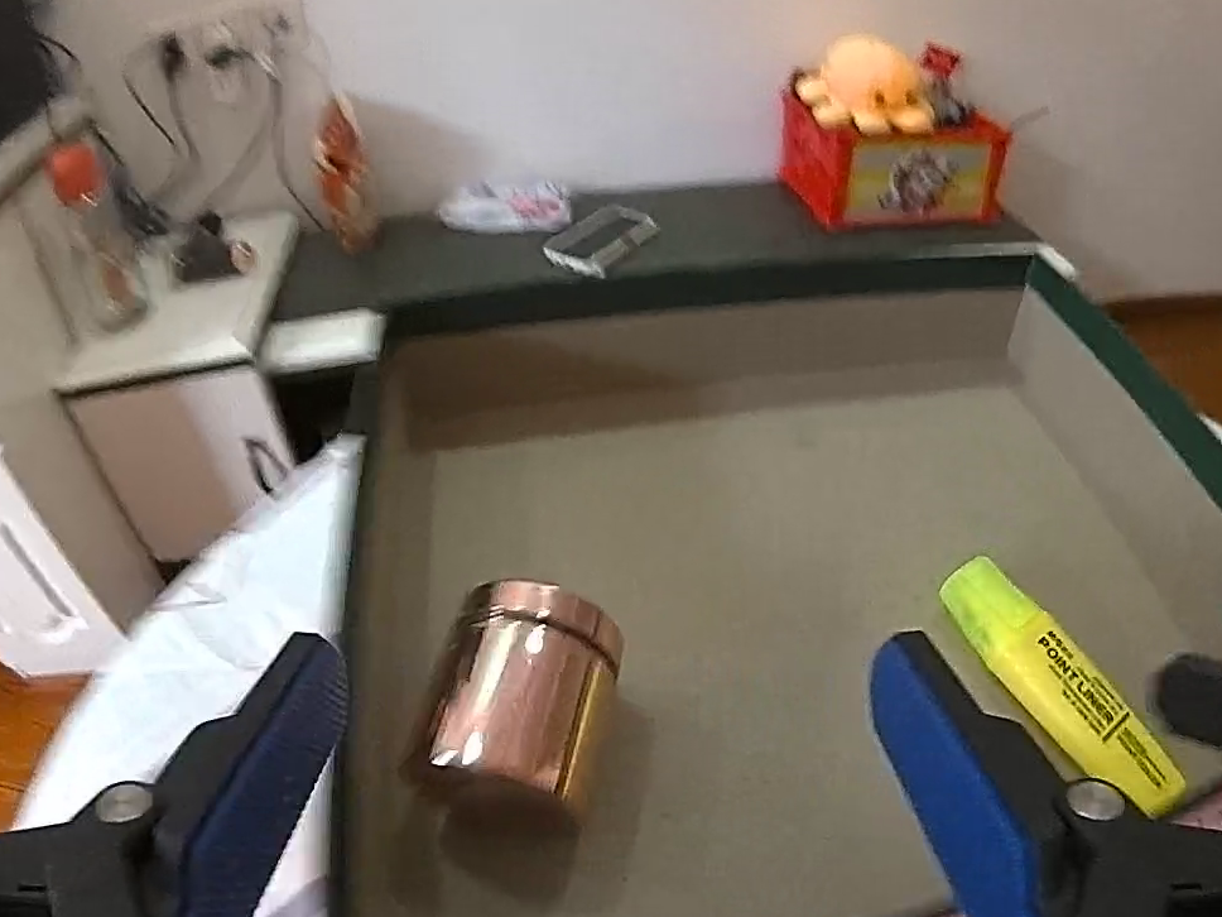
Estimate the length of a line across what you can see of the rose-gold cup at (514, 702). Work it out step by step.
Actual span ≈ 4.1 cm
Edges: (433, 682), (601, 725)
Span in pixels = √((601 − 433)² + (725 − 682)²) = 173 px
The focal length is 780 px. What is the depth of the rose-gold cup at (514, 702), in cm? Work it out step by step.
Distance from the camera = focal length × actual span / span in pixels = 780 × 4.1 / 173 = 18.5 cm
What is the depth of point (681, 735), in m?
0.20
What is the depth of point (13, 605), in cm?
85.2
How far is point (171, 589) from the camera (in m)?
1.09
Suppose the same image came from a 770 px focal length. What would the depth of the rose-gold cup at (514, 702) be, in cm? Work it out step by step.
Distance from the camera = focal length × actual span / span in pixels = 770 × 4.1 / 173 = 18.2 cm
